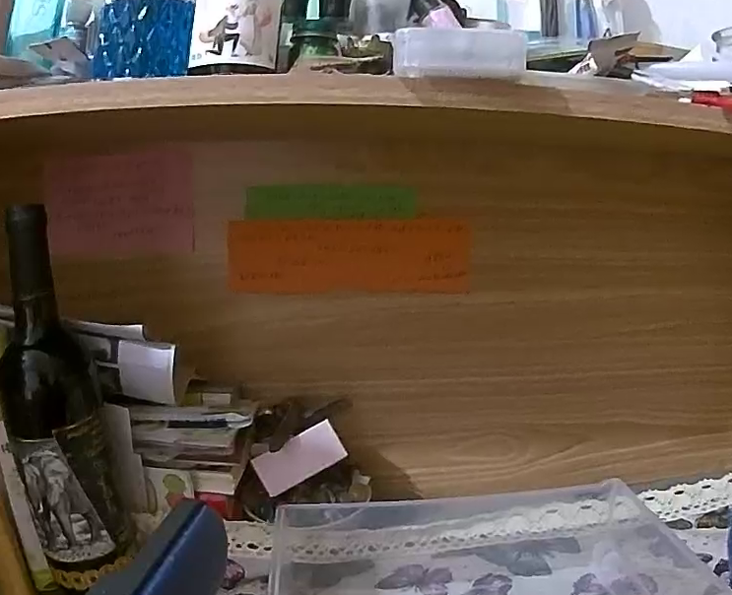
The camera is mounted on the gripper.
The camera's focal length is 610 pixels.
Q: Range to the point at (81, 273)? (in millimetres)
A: 494 millimetres
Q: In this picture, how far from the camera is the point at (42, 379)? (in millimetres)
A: 326 millimetres
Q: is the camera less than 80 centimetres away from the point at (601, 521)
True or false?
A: True
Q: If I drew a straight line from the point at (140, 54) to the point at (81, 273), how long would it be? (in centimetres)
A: 25.5 centimetres
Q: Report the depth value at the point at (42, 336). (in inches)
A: 13.0 inches
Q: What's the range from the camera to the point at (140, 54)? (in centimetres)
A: 30.0 centimetres
